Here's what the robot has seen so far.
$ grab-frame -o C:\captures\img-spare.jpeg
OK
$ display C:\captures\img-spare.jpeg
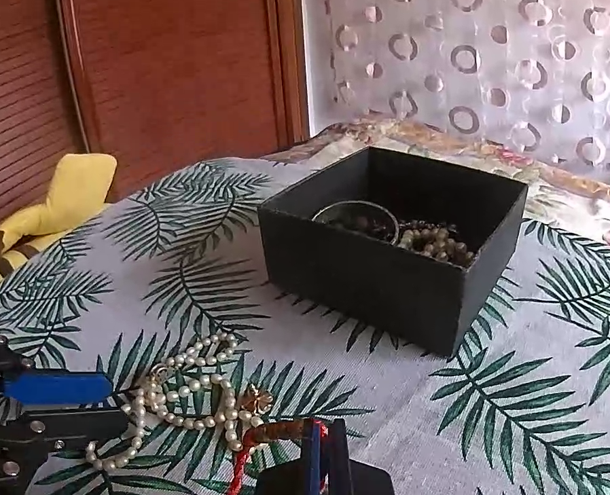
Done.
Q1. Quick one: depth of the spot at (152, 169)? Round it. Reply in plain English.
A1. That's 1.0 metres.

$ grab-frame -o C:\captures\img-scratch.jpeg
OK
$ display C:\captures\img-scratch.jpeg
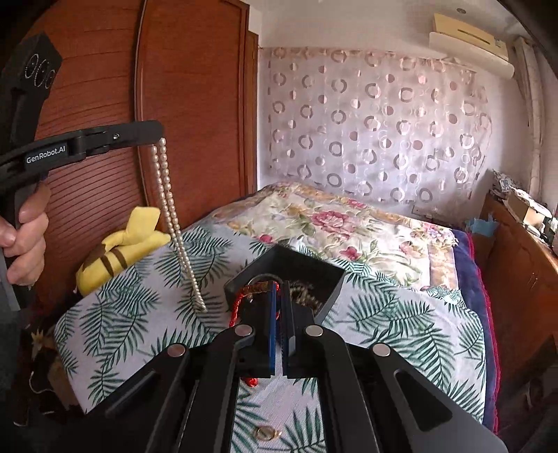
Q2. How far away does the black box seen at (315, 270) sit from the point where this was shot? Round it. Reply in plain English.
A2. It's 0.3 metres away.

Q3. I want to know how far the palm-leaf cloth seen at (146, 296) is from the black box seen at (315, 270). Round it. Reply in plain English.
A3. My estimate is 0.3 metres.

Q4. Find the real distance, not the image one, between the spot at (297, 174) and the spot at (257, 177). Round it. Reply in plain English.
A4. I get 0.5 metres.

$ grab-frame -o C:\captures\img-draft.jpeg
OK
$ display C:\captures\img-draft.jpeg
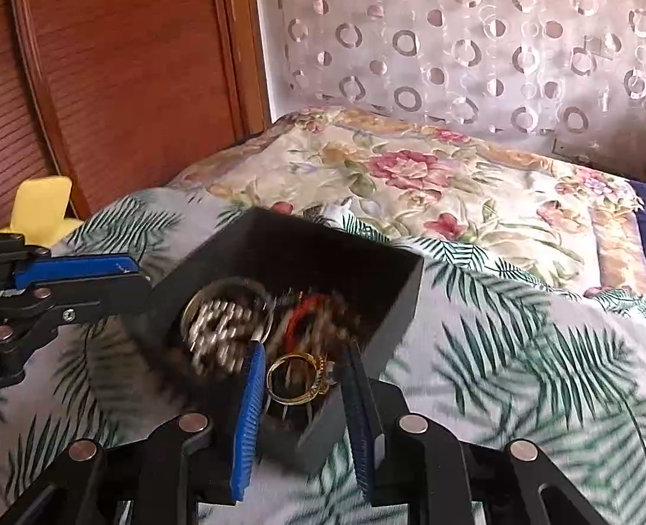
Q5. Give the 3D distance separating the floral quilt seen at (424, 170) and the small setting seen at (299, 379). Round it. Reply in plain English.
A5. About 1.0 metres, straight-line.

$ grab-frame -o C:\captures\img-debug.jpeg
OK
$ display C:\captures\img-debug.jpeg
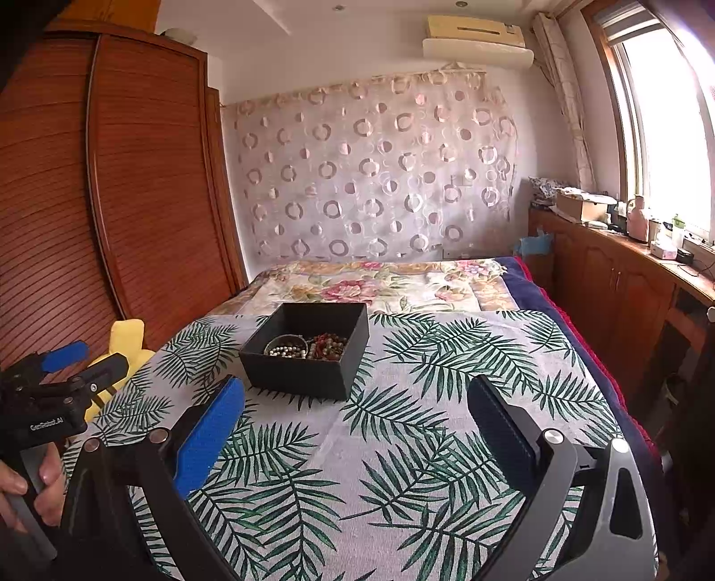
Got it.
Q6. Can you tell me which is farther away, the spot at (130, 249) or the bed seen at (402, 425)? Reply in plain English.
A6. the spot at (130, 249)

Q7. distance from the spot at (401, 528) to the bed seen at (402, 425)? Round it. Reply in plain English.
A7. That's roughly 0.1 metres.

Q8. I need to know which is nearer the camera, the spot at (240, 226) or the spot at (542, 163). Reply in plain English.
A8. Pretty sure it's the spot at (542, 163).

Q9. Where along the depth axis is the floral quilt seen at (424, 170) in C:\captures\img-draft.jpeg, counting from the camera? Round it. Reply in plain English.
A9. That's 1.0 metres.

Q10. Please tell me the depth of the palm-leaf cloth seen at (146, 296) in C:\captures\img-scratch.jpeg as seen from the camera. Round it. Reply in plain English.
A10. The depth is 0.3 metres.

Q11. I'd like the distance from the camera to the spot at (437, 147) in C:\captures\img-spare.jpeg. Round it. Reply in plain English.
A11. Maybe 1.3 metres.

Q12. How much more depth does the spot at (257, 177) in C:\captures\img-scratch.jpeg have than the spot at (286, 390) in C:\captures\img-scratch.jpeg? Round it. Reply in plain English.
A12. Around 2.3 metres, I think.

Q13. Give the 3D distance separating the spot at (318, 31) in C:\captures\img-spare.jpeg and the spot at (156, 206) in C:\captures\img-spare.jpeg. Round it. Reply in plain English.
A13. ~2.1 metres

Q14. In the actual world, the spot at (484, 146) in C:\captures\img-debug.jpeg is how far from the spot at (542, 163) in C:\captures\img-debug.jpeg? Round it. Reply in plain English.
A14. They're about 0.5 metres apart.

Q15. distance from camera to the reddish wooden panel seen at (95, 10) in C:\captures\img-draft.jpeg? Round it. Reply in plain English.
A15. Close to 0.6 metres.

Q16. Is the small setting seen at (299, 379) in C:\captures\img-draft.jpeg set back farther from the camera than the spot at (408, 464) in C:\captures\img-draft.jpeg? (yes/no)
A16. Yes

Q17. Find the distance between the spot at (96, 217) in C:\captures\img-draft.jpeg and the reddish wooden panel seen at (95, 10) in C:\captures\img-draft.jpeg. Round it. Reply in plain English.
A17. Roughly 0.7 metres.

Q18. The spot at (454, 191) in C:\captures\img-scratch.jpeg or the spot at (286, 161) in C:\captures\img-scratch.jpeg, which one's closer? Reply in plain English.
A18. It looks like the spot at (454, 191) in C:\captures\img-scratch.jpeg is nearer.

